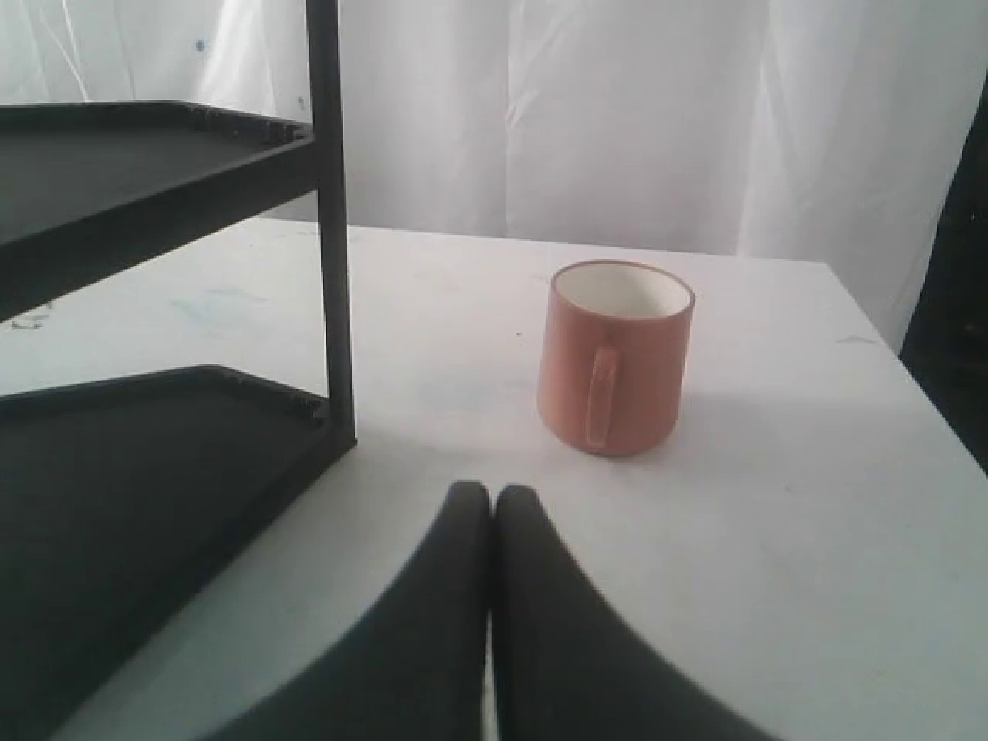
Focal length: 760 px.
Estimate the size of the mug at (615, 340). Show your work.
Actual span ≈ 11.8 cm
Edges: (601, 454), (626, 263)
Apparent span = √((626 − 601)² + (454 − 263)²) = 193 px
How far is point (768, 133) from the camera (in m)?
0.76
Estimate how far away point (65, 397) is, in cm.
44.4
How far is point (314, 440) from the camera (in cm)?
40.6
